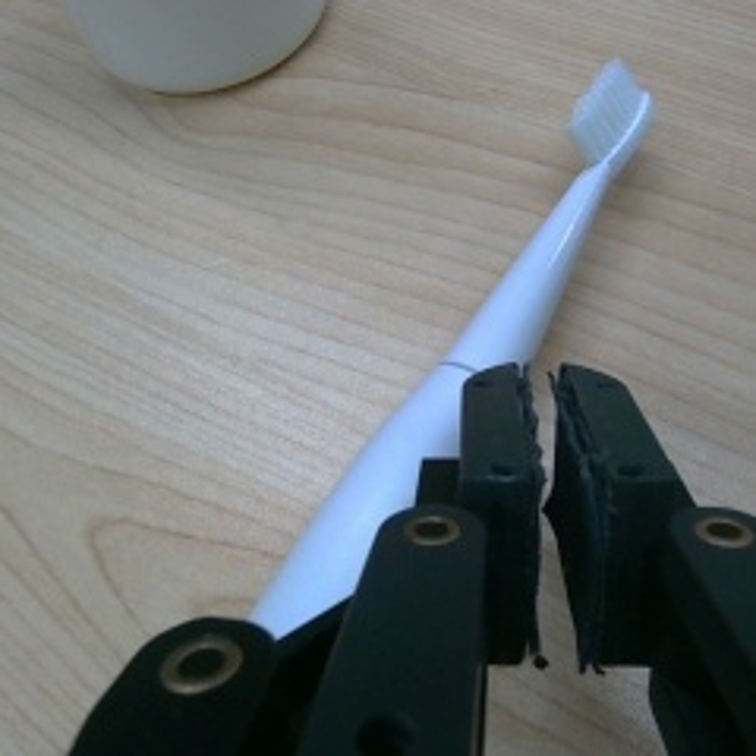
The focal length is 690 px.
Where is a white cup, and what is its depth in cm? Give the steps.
Location: (177, 45)
Opposite edges: (89, 47), (297, 47)
Size in the image = 297 - 89 = 208 px
True size ≈ 5.2 cm
Distance = focal length * true size / size in the image = 690 * 5.2 / 208 = 17.2 cm
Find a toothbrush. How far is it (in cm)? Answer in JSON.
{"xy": [414, 436], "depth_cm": 9.7}
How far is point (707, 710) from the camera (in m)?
0.062
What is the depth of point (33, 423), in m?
0.143
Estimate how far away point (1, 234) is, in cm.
16.9
